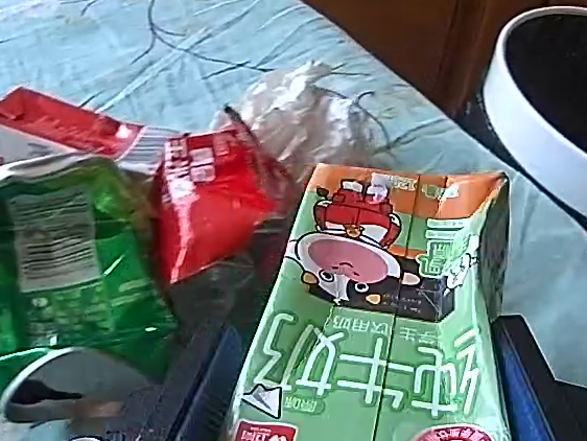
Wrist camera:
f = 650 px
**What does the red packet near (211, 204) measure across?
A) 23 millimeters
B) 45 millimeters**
B) 45 millimeters

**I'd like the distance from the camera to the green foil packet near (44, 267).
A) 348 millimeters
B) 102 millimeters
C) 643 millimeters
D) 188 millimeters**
D) 188 millimeters

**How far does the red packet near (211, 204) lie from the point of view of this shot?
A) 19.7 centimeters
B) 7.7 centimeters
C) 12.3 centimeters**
A) 19.7 centimeters

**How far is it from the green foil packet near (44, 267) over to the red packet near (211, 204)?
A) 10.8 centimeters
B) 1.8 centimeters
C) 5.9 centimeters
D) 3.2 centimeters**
C) 5.9 centimeters

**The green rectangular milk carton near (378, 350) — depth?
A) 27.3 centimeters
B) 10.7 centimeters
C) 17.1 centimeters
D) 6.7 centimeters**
B) 10.7 centimeters

